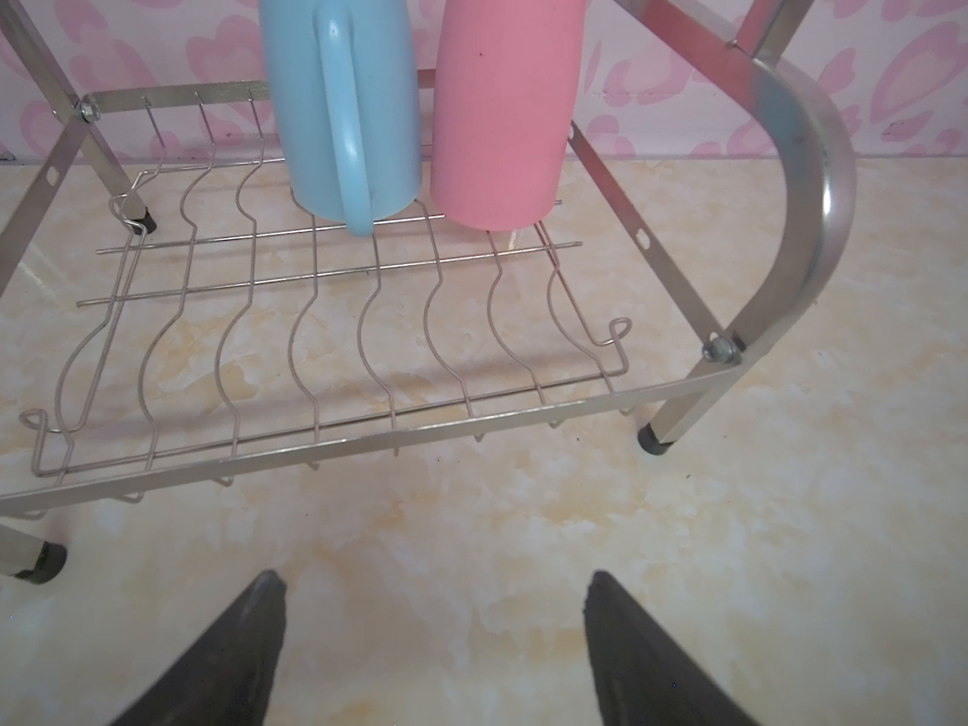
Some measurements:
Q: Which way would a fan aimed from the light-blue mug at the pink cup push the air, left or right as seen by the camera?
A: right
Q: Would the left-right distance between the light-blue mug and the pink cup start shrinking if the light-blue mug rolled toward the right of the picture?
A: yes
